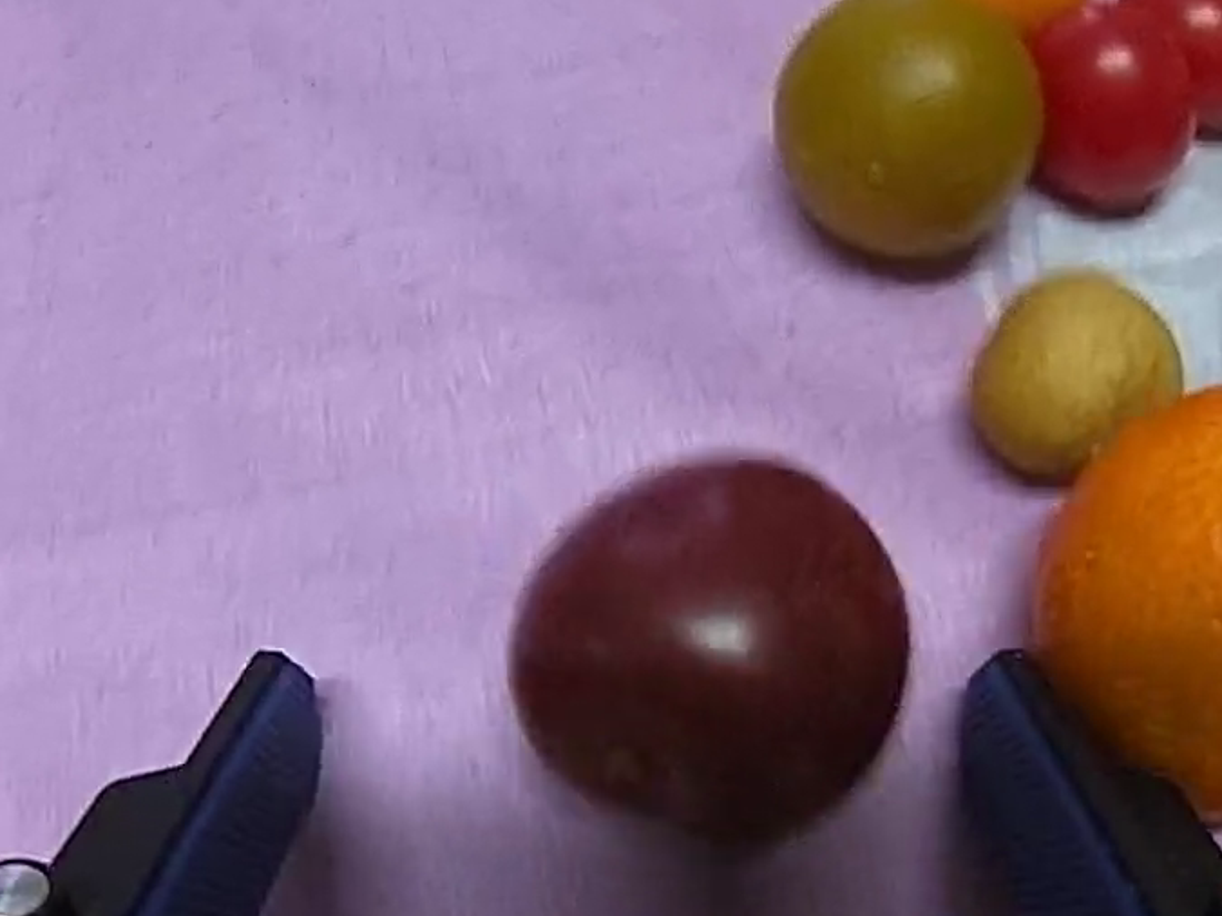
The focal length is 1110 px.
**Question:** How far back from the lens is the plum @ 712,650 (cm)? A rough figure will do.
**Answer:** Approximately 9 cm

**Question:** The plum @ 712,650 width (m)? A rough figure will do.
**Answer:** Approximately 0.04 m

